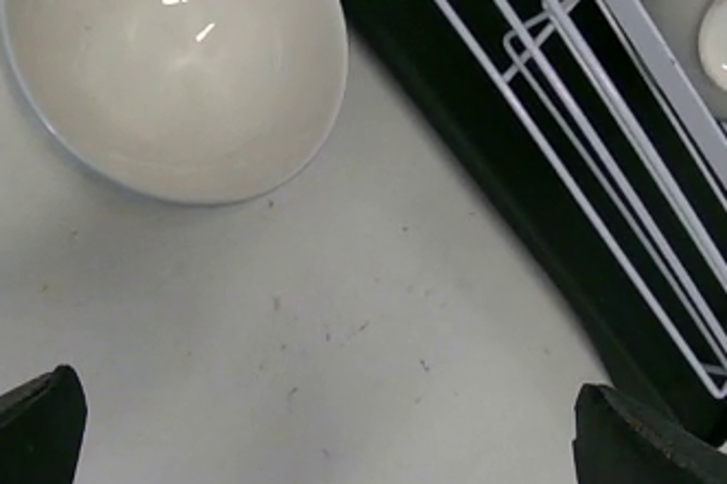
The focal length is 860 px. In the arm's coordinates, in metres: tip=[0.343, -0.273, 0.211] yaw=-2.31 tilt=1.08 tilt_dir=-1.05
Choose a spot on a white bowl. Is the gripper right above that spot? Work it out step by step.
White bowl: pixel (171, 18)
Spot straight below the gripper: (82, 394)
Offset right in the image ≈ 0.022 m
Offset up in the image ≈ 0.143 m
Image right, in the arm's axes = (cos(yaw), sin(yaw)) = (cos(-2.31), sin(-2.31)) = (-0.674, -0.739)
Image up, in the arm's axes = (-sin(yaw), cos(yaw)) = (0.739, -0.674)
Move = offset right × image right + offset up × image up = 0.022 × (-0.674, -0.739) + 0.143 × (0.739, -0.674) = (0.091, -0.113) m
Goal = tip + move = (0.343, -0.273) + (0.091, -0.113) = (0.434, -0.386) m
Length of the move = √(0.091² + (-0.113)²) = 0.145 m
Lined up (within 0.02 m)? 0.145 ≥ 0.02, so no
